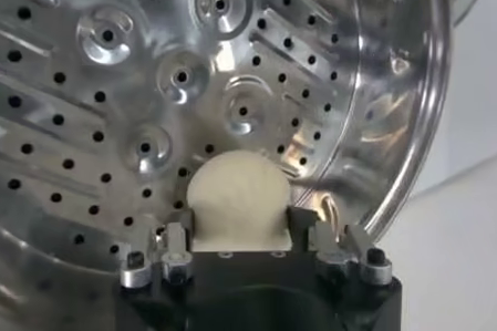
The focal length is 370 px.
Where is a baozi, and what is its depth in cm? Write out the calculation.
Position in the image: (237, 203)
Endpoints: (187, 203), (290, 199)
Span in the image = √((290 − 187)² + (203 − 199)²) = 103 px
Physical span ≈ 6.7 cm
Distance = focal length × physical span / span in the image = 370 × 6.7 / 103 = 24.1 cm
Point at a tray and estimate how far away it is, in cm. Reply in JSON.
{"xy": [92, 68], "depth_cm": 21.3}
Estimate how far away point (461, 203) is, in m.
0.56
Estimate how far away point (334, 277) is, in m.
0.15
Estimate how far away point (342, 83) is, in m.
0.29
